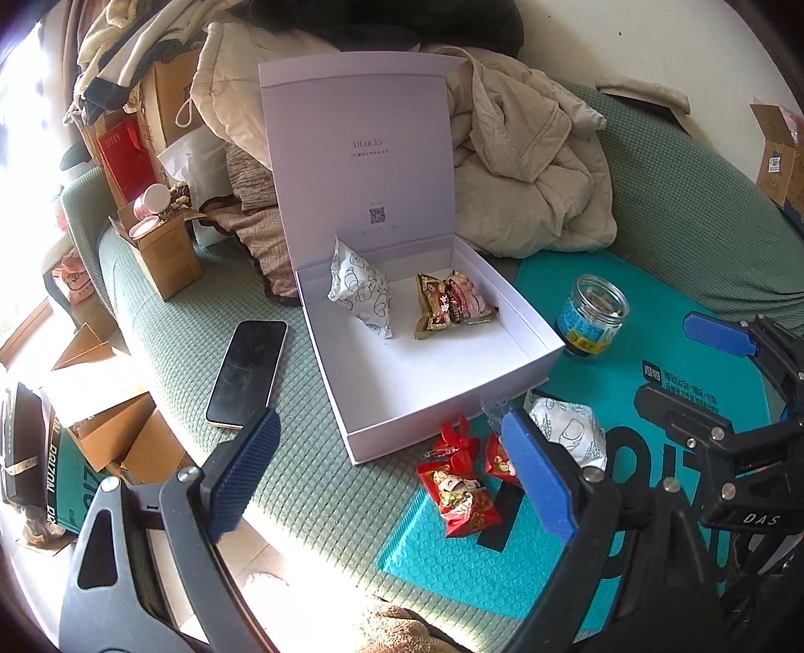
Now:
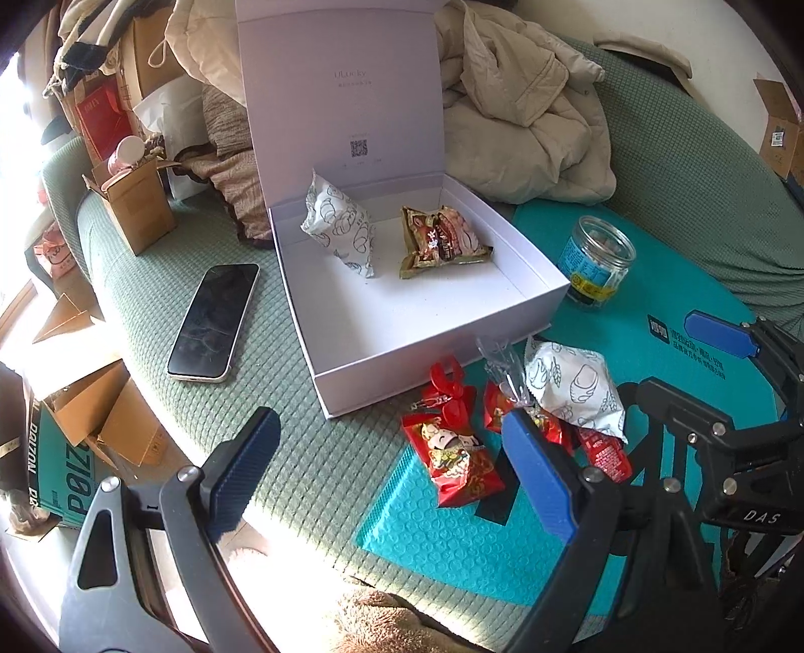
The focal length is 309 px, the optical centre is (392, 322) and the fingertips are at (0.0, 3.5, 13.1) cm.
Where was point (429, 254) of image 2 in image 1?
[441, 317]
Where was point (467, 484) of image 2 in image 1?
[470, 519]
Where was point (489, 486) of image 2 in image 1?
[489, 520]
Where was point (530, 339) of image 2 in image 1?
[529, 393]
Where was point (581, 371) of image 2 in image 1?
[569, 425]
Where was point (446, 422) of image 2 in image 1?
[454, 469]
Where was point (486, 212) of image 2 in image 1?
[492, 276]
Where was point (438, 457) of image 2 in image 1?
[446, 498]
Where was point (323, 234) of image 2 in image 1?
[347, 300]
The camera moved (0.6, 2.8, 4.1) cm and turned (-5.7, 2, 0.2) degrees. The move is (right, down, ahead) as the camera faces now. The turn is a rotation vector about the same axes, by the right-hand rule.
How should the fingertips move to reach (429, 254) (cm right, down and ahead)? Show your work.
Match in image 1: (441, 317)
Lens distortion: small
Without the rotation = (441, 317) rotated by (5.7, -2, -0.2) degrees = (430, 286)
Shift in y = 286 - 254 = 32 px
Pixels from centre = 286 - 322 = -36 px
Depth = (focal length · move down - pixels from centre · move ahead) / shift = (309 · 2.8 - (-36) · 4.1) / 32 = (865.2 - (-147.6)) / 32 = 1012.8 / 32 = 31.6 cm
Right of the camera ≈ 3.9 cm
Down from the camera ≈ -7.1 cm
From the fingertips = (right, down, depth) - fingertips = (3.9, -7.1, 31.6) - (0.0, 3.5, 13.1) = (3.9, -10.6, 18.5) cm
Between the fingers? no
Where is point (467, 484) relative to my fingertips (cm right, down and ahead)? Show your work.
Match in image 1: (470, 519)
Lens distortion: too large to triangulate
Estimated depth ≈ 16.6 cm
Right of the camera ≈ 4.6 cm
Down from the camera ≈ 9.9 cm
From the fingertips = (right, down, depth) - fingertips = (4.6, 9.9, 16.6) - (0.0, 3.5, 13.1) = (4.6, 6.4, 3.5) cm
Between the fingers? no
